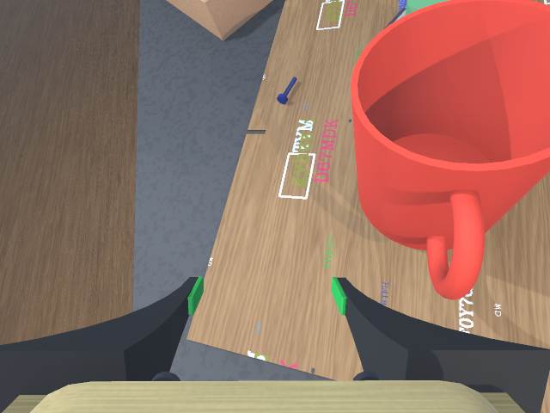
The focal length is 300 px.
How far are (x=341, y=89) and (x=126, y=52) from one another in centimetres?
206.6

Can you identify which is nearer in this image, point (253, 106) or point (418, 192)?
point (418, 192)

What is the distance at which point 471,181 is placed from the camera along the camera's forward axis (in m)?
0.111

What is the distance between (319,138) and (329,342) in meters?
0.154

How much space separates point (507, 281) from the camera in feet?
0.570

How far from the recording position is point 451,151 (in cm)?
21.0

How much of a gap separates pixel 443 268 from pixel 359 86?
102 millimetres

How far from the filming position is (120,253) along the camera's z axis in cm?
126.0

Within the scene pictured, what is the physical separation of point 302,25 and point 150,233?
0.840 feet

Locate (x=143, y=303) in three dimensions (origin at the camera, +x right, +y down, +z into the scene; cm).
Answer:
(-10.3, 7.6, 23.6)

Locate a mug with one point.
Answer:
(452, 112)

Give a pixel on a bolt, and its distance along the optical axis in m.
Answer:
[284,97], 0.268 m

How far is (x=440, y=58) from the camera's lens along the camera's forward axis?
0.537 ft

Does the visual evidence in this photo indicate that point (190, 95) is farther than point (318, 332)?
Yes

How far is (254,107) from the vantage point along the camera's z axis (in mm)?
284

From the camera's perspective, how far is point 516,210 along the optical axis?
18.7cm

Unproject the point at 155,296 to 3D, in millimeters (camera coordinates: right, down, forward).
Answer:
(-94, 70, 236)

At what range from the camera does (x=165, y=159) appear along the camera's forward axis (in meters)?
0.293

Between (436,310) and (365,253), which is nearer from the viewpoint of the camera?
(436,310)
